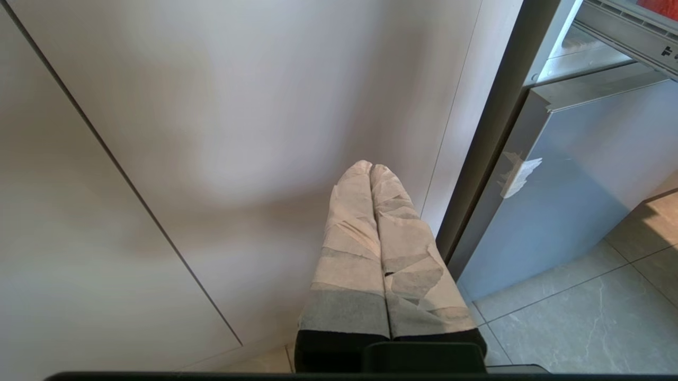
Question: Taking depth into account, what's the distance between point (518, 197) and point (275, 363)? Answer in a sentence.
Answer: The vector from point (518, 197) to point (275, 363) has a length of 79.9 cm.

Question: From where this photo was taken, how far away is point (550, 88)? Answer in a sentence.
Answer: The z-distance from the camera to point (550, 88) is 52.4 cm.

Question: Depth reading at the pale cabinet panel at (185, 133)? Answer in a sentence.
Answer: The pale cabinet panel at (185, 133) is at a depth of 39.8 cm.

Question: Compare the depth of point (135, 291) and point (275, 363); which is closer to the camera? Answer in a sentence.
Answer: Of point (135, 291) and point (275, 363), the one in front from the camera's view is point (135, 291).

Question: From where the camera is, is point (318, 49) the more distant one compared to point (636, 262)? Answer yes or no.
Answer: No.

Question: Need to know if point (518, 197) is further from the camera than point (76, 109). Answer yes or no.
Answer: Yes.

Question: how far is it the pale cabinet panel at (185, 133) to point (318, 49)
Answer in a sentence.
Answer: Taking depth into account, the pale cabinet panel at (185, 133) and point (318, 49) are 17.7 cm apart.

